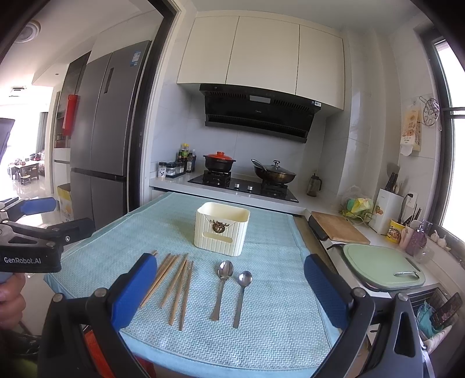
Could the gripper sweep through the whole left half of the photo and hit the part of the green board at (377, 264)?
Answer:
no
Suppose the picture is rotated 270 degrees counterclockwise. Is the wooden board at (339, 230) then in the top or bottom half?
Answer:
bottom
